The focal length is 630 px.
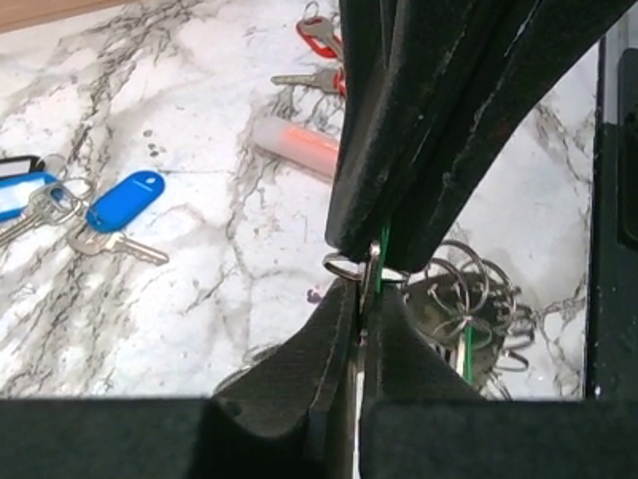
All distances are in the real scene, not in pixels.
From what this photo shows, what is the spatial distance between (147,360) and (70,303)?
0.168ft

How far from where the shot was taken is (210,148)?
1.264 ft

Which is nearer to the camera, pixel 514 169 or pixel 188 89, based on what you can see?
pixel 514 169

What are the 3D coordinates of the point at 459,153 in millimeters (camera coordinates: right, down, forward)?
(22, -14, 98)

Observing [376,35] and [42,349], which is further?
[42,349]

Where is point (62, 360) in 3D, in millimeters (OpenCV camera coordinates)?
(-115, 54, 300)

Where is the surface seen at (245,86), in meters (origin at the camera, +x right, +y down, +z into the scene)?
(-0.048, -0.102, 0.421)

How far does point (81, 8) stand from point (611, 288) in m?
0.406

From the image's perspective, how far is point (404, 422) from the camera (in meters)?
0.033

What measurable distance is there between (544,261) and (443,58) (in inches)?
10.89

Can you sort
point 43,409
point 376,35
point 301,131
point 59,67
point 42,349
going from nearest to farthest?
point 43,409 → point 376,35 → point 42,349 → point 301,131 → point 59,67

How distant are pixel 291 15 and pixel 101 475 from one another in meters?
0.479

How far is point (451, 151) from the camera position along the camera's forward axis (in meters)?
0.099

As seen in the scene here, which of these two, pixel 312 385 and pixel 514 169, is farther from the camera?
pixel 514 169

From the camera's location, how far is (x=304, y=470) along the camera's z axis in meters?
0.055

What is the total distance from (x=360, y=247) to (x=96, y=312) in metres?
0.232

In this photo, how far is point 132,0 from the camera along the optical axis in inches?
18.78

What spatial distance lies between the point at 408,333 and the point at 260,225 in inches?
9.78

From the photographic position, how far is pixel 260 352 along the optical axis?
30.3cm

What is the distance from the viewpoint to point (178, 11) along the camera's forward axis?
0.472 metres

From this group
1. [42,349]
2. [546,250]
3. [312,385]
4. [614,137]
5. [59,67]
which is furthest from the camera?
[59,67]

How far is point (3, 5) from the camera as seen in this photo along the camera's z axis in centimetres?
43.6

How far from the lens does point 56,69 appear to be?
0.426m
